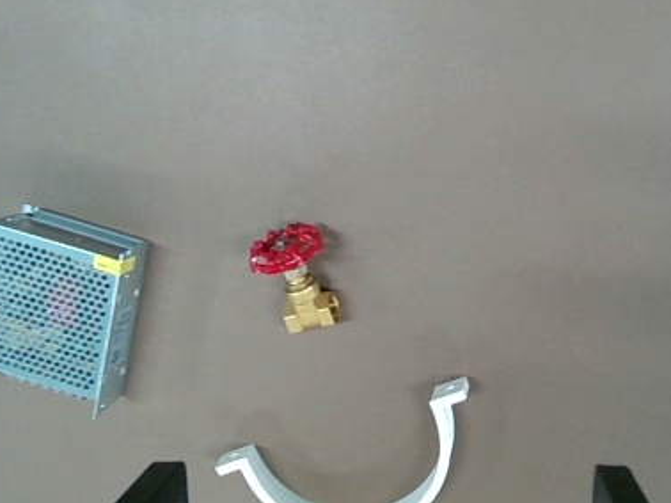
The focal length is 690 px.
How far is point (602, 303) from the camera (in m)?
0.478
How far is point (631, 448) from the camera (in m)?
0.500
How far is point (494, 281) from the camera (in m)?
0.482
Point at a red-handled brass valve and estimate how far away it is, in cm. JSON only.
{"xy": [283, 253], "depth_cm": 44.8}
